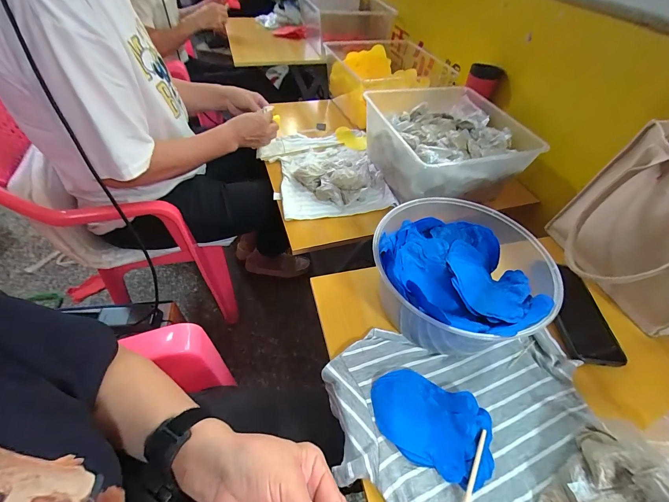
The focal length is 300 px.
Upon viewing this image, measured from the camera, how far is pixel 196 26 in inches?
42.89

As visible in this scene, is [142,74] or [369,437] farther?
[142,74]

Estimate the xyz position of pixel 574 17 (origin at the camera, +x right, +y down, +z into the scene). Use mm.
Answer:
(487, -473, 615)

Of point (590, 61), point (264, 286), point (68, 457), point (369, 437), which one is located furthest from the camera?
point (264, 286)

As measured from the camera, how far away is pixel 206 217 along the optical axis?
0.691 m

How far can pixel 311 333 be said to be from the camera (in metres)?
0.999

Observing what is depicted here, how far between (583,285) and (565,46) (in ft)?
1.767

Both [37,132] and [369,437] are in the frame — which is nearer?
[369,437]

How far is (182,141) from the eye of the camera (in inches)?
25.46

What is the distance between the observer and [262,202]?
2.265ft

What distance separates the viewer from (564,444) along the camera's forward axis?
34.0 cm

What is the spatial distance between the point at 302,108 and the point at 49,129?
65.8 centimetres

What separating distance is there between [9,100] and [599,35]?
43.71 inches

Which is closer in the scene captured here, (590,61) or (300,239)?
(300,239)

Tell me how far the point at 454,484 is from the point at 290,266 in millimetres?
887

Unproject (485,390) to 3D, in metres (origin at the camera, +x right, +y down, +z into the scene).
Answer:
(0.186, 0.172, 0.374)

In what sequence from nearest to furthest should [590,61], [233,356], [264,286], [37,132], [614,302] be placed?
[614,302]
[37,132]
[590,61]
[233,356]
[264,286]

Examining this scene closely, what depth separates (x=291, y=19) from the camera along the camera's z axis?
4.563ft

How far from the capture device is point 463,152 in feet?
2.173

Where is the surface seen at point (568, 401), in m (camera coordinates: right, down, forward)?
(0.285, 0.183, 0.369)

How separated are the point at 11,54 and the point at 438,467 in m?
0.757

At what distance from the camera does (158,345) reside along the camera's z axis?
1.434ft

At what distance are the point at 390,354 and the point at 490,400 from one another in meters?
0.129
